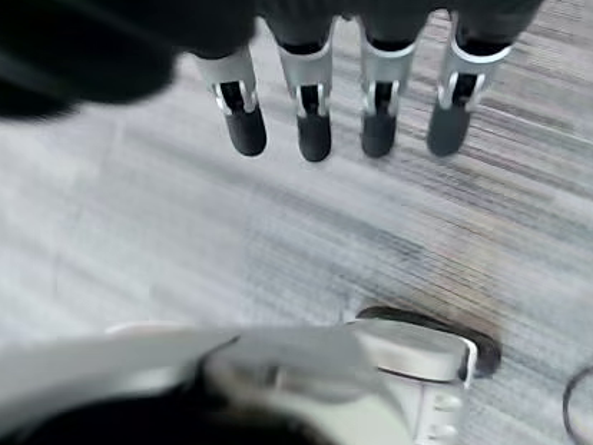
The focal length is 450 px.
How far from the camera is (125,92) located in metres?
0.08

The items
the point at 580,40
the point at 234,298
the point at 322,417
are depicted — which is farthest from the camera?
the point at 234,298

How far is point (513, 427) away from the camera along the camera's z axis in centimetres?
53.5

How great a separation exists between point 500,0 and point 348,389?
5.61 inches

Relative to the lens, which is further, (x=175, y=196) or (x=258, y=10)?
(x=175, y=196)

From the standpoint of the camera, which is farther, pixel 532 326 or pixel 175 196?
pixel 175 196

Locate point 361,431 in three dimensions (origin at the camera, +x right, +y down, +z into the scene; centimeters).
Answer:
(2.5, 7.9, 17.0)

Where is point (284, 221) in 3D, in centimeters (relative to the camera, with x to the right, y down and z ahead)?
(-1.6, -0.2, 61.9)

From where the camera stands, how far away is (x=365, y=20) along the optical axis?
86mm

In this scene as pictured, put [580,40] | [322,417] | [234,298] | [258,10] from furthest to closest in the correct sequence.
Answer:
1. [234,298]
2. [580,40]
3. [322,417]
4. [258,10]

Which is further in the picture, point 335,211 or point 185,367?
point 335,211

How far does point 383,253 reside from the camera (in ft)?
1.90

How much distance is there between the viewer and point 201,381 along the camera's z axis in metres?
0.17

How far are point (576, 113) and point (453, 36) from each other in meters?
0.51

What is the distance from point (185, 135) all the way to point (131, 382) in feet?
1.75

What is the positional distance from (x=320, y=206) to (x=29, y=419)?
479mm

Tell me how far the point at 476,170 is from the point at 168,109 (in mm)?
441

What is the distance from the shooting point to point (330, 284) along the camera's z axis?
59.8cm

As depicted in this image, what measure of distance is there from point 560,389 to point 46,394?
552 mm

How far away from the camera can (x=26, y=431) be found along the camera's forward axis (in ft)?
0.46

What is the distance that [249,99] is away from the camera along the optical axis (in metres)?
0.17

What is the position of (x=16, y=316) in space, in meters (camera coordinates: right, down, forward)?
(-0.442, 0.150, 0.731)

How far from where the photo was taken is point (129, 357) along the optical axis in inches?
8.42
